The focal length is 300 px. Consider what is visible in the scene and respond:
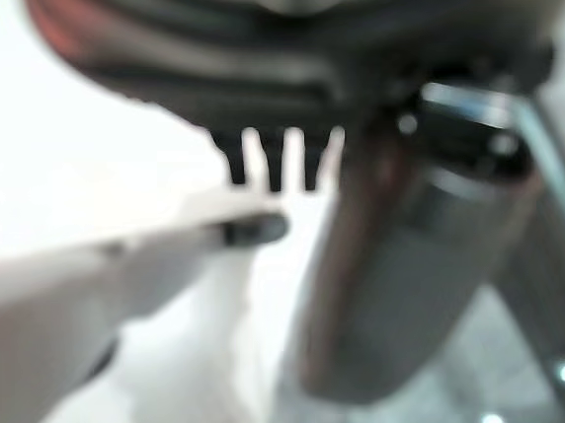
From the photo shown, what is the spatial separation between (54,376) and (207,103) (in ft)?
0.62

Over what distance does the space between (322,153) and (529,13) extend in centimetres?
5.8

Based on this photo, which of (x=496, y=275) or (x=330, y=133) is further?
(x=496, y=275)

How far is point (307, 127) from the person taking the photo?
0.06m

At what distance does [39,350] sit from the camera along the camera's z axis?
165 millimetres

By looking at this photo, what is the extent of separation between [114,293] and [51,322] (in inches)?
1.76

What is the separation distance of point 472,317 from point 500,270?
0.03 m

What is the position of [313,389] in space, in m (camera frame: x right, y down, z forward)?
(0.014, 0.081, 0.133)

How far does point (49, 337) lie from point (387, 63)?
0.21 m

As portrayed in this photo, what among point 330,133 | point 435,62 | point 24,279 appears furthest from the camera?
point 24,279

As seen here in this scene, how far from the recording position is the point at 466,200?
51 mm

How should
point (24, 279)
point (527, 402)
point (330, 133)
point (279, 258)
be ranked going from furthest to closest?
point (279, 258) → point (24, 279) → point (527, 402) → point (330, 133)

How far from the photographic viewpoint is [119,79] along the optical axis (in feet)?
0.19

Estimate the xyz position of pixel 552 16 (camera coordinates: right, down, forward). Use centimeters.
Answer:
(4.3, -3.1, 4.6)

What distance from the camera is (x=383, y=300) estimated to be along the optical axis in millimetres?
76

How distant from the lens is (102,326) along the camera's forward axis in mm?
203

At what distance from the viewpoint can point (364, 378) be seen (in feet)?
0.35

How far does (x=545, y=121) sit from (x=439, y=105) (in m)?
0.15

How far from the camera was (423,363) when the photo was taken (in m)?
0.09

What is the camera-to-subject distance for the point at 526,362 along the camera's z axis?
0.14m

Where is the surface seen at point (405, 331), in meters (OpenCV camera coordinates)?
(0.035, 0.034, 0.082)

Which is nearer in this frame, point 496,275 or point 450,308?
point 450,308

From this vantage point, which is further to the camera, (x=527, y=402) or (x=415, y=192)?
(x=527, y=402)
